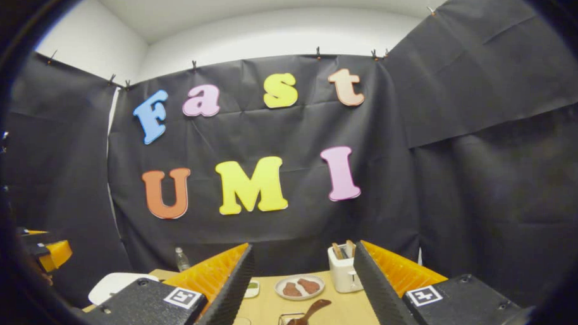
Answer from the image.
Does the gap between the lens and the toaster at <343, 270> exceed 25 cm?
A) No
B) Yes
B
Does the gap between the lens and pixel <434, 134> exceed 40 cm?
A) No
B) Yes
B
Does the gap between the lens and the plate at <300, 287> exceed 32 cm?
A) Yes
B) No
A
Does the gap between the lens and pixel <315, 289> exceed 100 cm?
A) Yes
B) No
B
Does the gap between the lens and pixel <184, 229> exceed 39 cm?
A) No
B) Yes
B
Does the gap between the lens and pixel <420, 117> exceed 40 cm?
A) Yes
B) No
A
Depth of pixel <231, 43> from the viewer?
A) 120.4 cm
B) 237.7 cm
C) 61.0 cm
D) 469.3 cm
A
